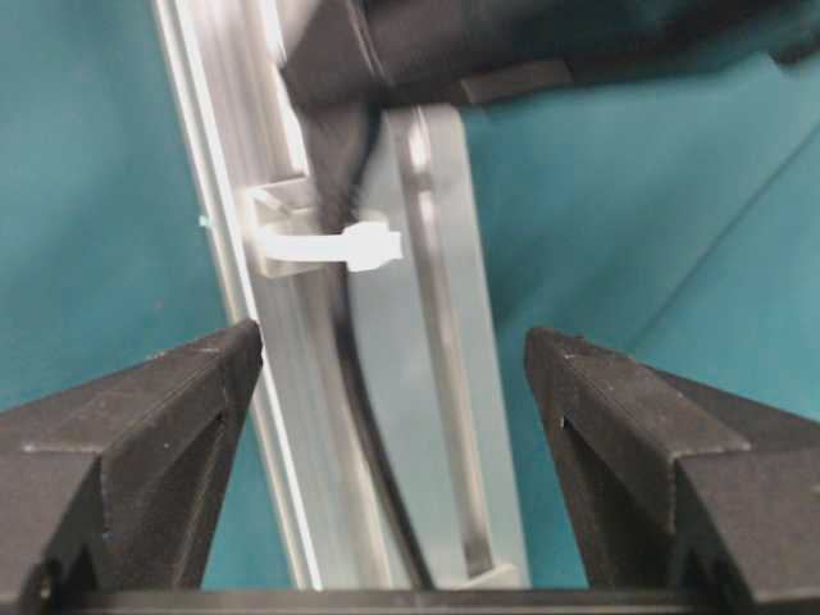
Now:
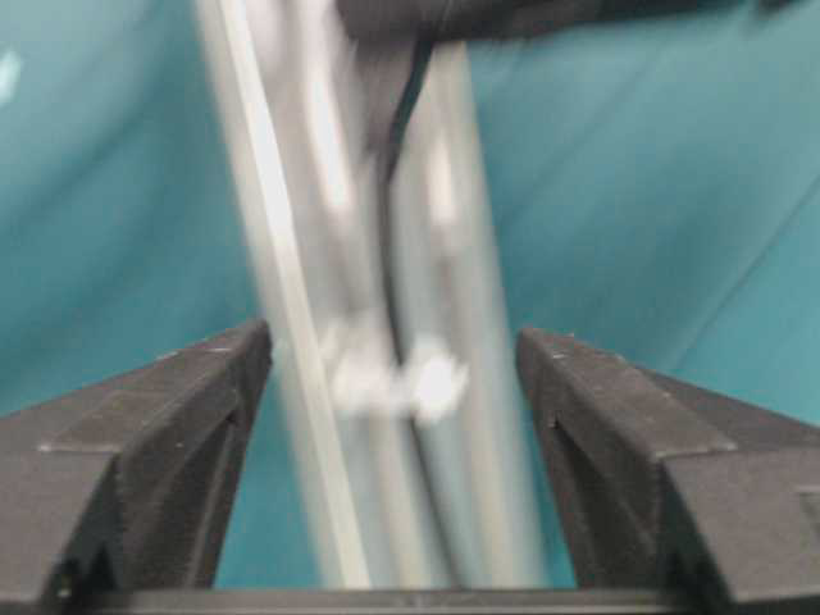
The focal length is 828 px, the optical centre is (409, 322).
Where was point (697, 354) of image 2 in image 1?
[747, 238]
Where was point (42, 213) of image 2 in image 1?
out of view
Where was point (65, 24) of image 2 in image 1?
out of view
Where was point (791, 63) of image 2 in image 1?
out of view
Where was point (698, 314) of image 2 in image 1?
[752, 191]
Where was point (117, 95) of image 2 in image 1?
out of view
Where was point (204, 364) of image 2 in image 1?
on the gripper
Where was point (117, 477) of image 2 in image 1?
on the gripper
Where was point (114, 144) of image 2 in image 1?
out of view
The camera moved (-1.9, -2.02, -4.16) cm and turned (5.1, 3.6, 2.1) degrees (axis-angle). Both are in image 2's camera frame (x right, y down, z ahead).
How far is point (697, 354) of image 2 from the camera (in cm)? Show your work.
Match in image 1: (747, 238)
Lens distortion: small
With the camera's turn undone = (747, 238) rotated by (-5.1, -3.6, -2.1) degrees = (684, 302)
Parallax in y = 302 - 354 = -52 px
Pixels from centre = 302 - 322 = -20 px
Depth = (focal length * move down - pixels from centre * move ahead) / parallax = (828 * (-2.02) - (-20) * (-4.16)) / (-52) = (-1672.56 - 83.2) / (-52) = -1755.76 / (-52) = 33.8 cm
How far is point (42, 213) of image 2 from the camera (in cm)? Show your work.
Match in image 1: out of view, so can't triangulate
Depth ~ 21.2 cm
